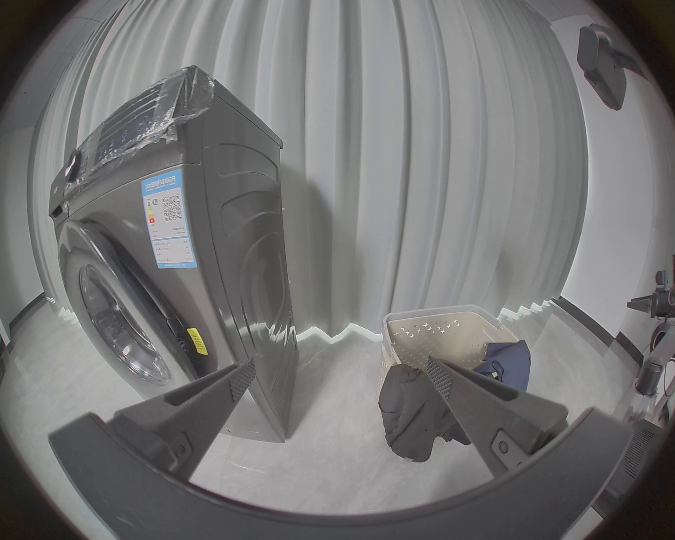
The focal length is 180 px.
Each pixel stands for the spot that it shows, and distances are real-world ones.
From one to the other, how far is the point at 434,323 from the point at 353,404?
403mm

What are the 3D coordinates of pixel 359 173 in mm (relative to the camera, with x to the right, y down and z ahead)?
(88, -380, 671)

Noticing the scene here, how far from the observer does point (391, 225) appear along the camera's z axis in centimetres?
67.8

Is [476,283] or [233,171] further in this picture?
[476,283]

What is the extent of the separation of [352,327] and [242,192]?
84.2 centimetres

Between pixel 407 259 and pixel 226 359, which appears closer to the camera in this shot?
pixel 226 359

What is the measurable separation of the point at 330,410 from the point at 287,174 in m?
0.849

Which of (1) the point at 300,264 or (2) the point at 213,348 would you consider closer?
(2) the point at 213,348

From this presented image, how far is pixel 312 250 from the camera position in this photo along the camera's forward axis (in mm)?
763

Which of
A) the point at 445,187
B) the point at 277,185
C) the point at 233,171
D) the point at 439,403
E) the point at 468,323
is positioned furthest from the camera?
the point at 445,187

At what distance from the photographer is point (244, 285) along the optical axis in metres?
0.288

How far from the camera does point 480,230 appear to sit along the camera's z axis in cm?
76.0

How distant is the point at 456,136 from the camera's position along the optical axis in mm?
588

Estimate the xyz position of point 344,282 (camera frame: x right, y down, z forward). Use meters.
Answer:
(0.034, 0.056, 0.797)

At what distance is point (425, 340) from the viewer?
56.6 cm

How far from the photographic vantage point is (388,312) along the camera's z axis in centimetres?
84.1

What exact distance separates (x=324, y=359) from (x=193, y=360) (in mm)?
611

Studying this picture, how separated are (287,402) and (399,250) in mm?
708

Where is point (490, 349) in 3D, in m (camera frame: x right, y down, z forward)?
(0.450, 0.235, 0.412)

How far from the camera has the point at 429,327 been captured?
21.43 inches

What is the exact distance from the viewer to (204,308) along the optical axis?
0.201 m

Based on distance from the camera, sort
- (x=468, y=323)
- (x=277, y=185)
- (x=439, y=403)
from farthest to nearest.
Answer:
(x=468, y=323) → (x=277, y=185) → (x=439, y=403)

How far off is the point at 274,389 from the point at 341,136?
796 mm
